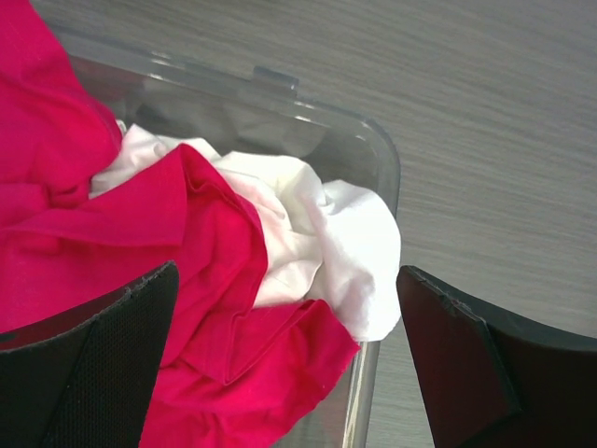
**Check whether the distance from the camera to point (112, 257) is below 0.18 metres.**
nope

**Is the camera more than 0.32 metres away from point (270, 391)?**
nope

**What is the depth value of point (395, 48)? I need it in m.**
approximately 0.396 metres

